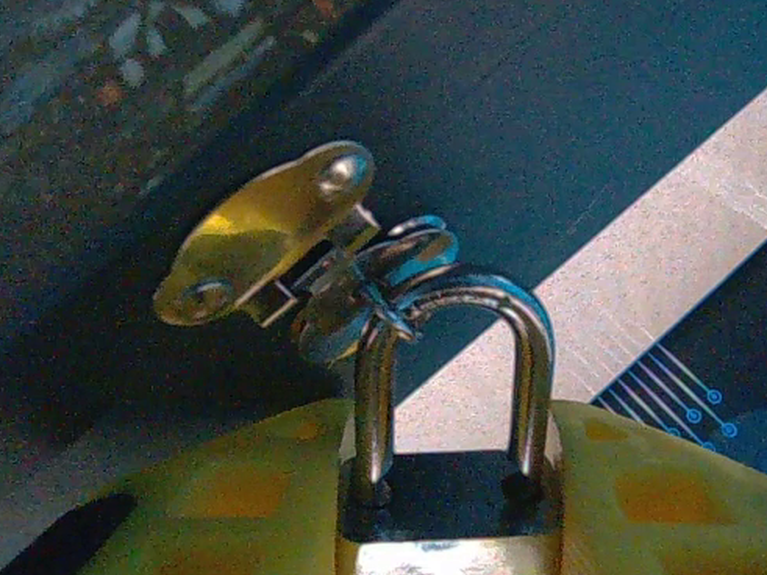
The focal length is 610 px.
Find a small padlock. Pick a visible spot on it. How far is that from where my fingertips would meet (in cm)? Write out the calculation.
Where the fingertips would meet: at (448, 433), depth ≈ 9.3 cm
Small padlock: at (474, 516), depth ≈ 6.9 cm
Forward = object depth − fingertip depth = 6.9 − 9.3 = -2.4 cm
Right of the fingertips ≈ 0.3 cm
Down from the fingertips ≈ 0.1 cm
Straight-line distance = √(forward² + right² + down²) = √((-2.4)² + 0.3² + 0.1²) = 2.4 cm
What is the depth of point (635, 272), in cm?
61.5
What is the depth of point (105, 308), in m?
0.063
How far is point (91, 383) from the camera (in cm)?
6.6
